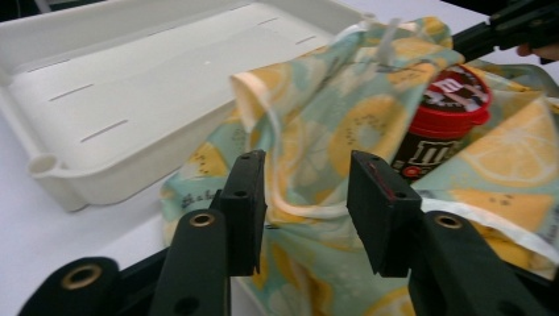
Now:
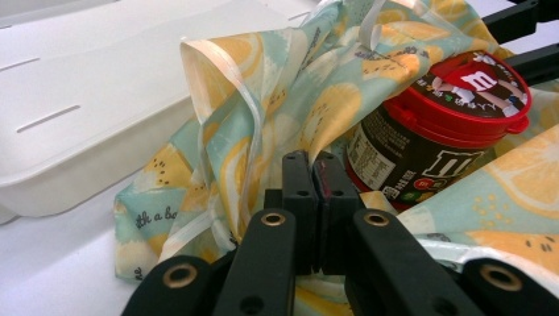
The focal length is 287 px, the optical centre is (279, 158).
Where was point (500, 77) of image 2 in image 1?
[466, 82]
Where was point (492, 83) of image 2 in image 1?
[459, 87]
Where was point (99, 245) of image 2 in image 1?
[150, 226]
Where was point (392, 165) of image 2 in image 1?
hidden
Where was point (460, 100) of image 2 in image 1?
[431, 100]
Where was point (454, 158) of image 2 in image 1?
[432, 147]
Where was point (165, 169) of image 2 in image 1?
[205, 161]
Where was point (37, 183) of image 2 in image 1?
[108, 175]
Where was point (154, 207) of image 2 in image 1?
[197, 190]
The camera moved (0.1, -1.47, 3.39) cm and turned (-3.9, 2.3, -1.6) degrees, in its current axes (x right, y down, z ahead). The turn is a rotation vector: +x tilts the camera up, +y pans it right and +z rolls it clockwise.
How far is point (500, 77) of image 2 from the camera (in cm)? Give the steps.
In image 1: (466, 82)
Lens distortion: small
Without the rotation = (466, 82) rotated by (3.9, -2.3, 1.6) degrees = (456, 68)
Parallax in x = 456 - 500 = -44 px
Pixels from centre = 456 - 279 = 177 px
Depth = (focal length * move right - pixels from centre * move ahead) / parallax = (287 * 0.1 - 177 * 3.39) / (-44) = (28.7 - 600.03) / (-44) = -571.33 / (-44) = 13.0 cm
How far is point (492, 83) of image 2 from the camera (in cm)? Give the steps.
In image 1: (459, 87)
Lens distortion: small
Without the rotation = (459, 87) rotated by (3.9, -2.3, 1.6) degrees = (449, 73)
Parallax in x = 449 - 492 = -43 px
Pixels from centre = 449 - 279 = 170 px
Depth = (focal length * move right - pixels from centre * move ahead) / parallax = (287 * 0.1 - 170 * 3.39) / (-43) = (28.7 - 576.3) / (-43) = -547.6 / (-43) = 12.7 cm
